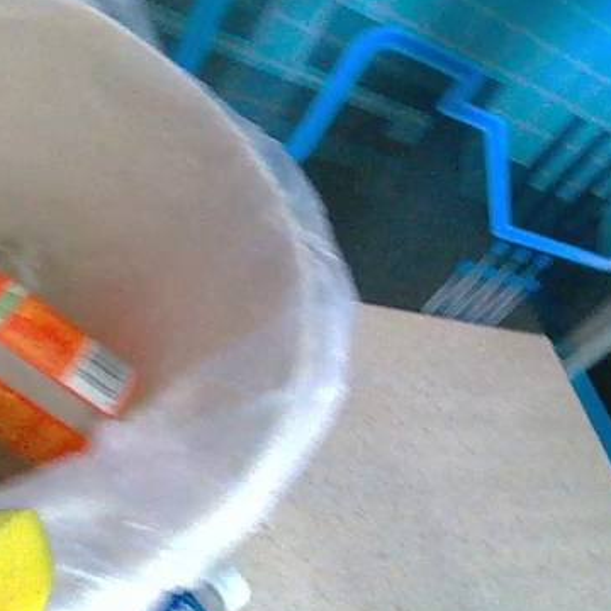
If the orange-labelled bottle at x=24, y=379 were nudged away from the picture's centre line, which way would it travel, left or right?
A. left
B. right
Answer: A.
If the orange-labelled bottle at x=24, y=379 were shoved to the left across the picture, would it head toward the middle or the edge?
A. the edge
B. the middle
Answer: A.
